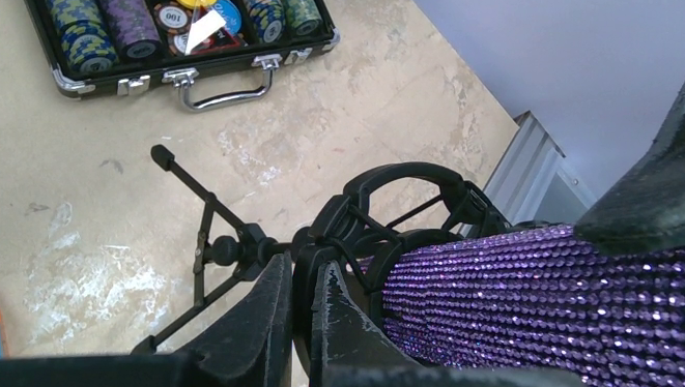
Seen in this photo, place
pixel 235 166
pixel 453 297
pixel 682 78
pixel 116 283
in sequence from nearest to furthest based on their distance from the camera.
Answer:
1. pixel 453 297
2. pixel 116 283
3. pixel 235 166
4. pixel 682 78

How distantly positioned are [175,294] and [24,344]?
118 millimetres

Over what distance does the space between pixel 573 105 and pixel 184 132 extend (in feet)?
1.828

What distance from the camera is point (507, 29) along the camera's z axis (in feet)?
2.127

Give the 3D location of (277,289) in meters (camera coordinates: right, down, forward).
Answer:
(-0.016, 0.024, 0.109)

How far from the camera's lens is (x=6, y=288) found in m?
0.341

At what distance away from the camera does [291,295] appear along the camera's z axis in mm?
112

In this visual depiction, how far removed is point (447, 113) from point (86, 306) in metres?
0.499

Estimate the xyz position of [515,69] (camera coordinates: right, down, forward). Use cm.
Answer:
(26.4, -18.9, 68.4)

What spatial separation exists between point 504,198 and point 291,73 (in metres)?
0.349

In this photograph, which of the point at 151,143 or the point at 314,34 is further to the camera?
the point at 314,34

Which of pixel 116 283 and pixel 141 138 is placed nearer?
pixel 116 283

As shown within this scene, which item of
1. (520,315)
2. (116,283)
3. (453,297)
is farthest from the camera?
(116,283)

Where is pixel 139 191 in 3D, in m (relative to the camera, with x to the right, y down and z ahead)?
(-0.189, -0.001, 0.408)

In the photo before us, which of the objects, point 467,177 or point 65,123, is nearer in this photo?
point 65,123

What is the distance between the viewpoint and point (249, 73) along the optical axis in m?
0.493

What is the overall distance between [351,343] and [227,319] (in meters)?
0.028

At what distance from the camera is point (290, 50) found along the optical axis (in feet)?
1.589

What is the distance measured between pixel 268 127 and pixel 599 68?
1.509ft

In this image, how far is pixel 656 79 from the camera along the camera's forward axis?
1.908 ft

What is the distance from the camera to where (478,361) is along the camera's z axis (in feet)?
0.381

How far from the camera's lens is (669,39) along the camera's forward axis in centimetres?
54.4

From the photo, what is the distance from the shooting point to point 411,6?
0.658 meters
